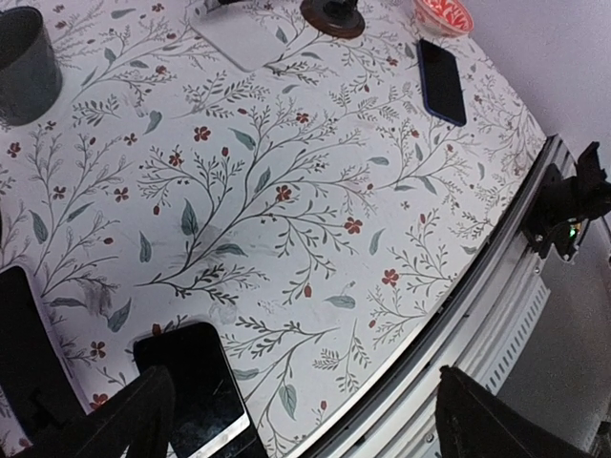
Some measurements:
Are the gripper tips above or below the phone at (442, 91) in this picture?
Below.
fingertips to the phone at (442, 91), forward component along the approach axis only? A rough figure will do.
38 cm.
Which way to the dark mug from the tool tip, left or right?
Left.
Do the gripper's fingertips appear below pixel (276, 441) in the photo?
No.
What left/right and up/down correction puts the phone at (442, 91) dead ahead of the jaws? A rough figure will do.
Right: 19 cm / up: 8 cm.
